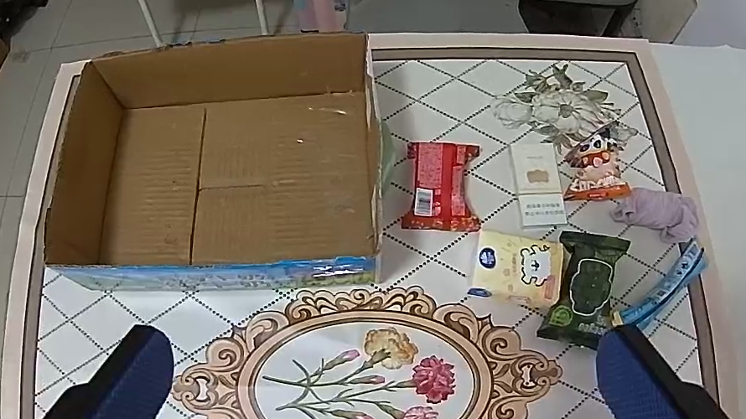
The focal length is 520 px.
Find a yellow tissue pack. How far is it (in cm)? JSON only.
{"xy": [518, 268], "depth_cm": 51.5}
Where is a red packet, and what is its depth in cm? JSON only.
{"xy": [441, 184], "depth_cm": 57.5}
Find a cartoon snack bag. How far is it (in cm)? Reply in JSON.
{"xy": [595, 166], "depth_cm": 57.2}
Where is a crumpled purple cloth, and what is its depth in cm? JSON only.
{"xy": [660, 211], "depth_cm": 55.0}
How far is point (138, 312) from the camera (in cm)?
53.0
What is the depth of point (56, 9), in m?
1.72
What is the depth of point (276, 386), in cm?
50.3
